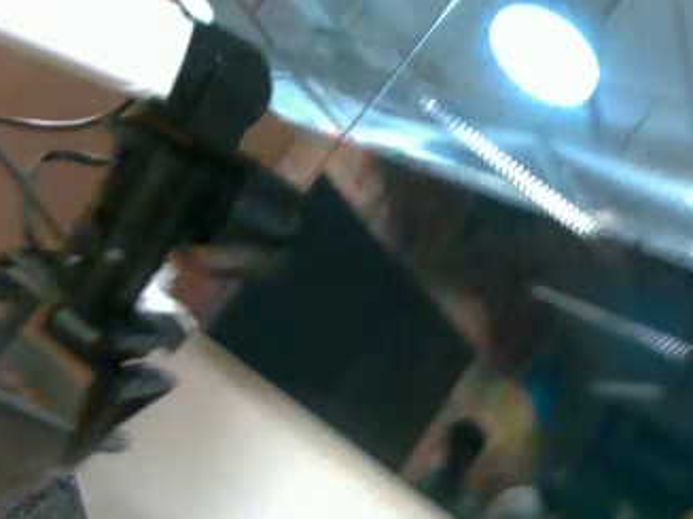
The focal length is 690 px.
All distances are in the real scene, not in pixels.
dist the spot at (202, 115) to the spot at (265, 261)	12.1 centimeters
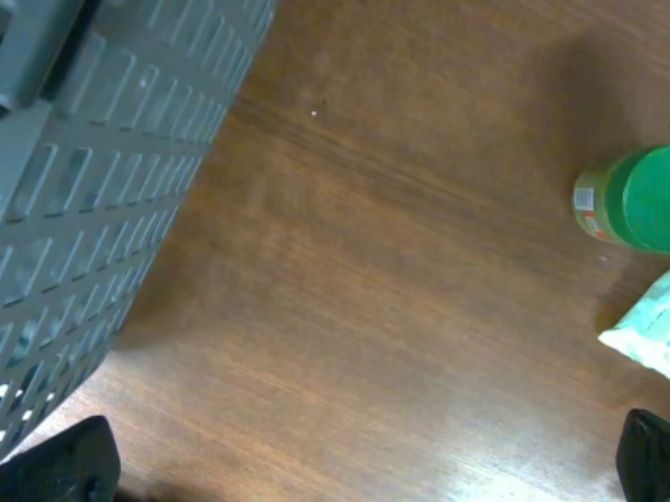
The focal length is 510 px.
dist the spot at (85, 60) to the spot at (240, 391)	30.7 centimeters
